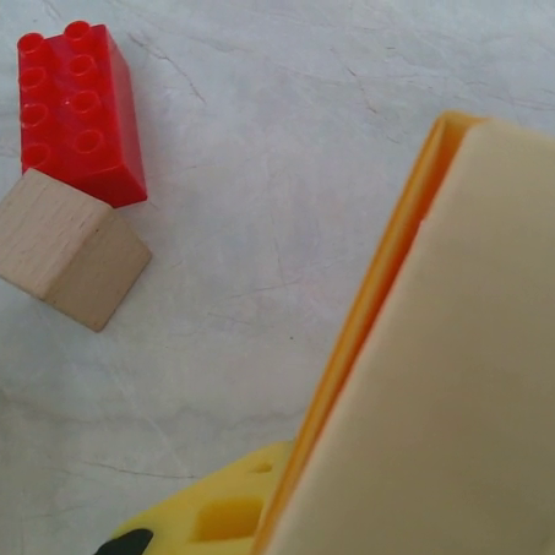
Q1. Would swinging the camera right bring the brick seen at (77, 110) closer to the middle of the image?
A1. no

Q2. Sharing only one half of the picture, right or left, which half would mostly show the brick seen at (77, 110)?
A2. left

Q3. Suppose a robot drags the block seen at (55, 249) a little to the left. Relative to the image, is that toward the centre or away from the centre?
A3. away from the centre

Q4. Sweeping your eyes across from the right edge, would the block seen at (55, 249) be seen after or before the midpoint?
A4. after

